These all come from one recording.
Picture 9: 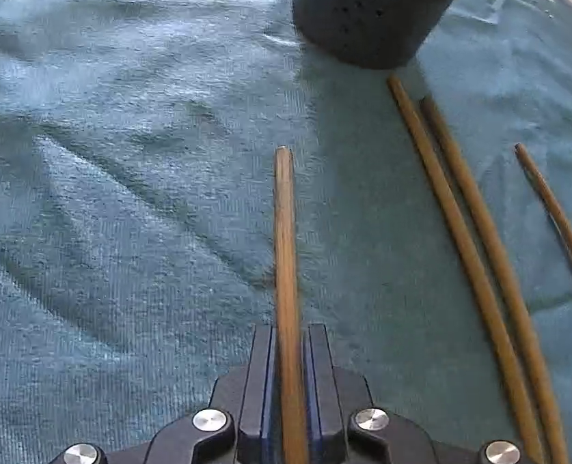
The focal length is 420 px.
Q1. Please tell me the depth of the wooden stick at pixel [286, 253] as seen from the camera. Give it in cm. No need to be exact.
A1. 14

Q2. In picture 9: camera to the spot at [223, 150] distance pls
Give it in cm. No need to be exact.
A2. 16

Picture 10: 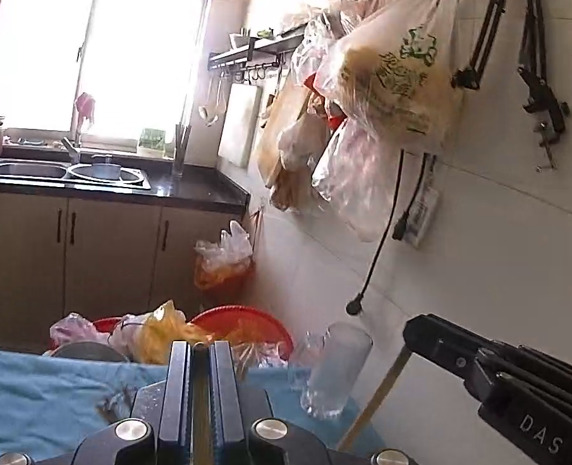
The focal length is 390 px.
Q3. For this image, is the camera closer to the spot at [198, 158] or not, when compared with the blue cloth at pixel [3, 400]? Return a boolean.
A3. False

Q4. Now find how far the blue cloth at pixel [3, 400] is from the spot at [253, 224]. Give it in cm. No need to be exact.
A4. 116

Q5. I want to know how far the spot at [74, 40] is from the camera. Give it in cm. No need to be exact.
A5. 161

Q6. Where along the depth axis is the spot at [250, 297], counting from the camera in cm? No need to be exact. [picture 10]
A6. 146

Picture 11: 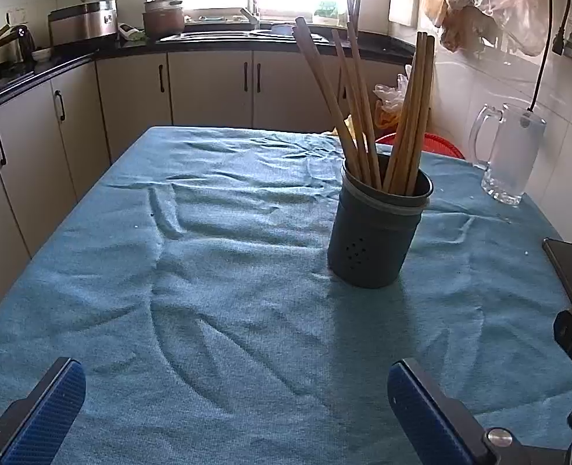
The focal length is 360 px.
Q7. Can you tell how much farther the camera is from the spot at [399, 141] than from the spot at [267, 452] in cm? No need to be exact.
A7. 12

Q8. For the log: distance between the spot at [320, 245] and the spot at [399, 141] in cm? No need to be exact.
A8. 13

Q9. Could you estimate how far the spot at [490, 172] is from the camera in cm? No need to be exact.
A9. 53

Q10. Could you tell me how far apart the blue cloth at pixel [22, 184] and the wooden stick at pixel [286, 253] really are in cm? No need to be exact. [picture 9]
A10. 10

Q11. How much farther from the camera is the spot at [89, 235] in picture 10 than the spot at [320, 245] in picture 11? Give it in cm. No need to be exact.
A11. 99

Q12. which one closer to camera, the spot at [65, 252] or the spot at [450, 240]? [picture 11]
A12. spot at [65, 252]

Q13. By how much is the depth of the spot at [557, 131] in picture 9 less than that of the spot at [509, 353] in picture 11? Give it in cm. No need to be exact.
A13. 4

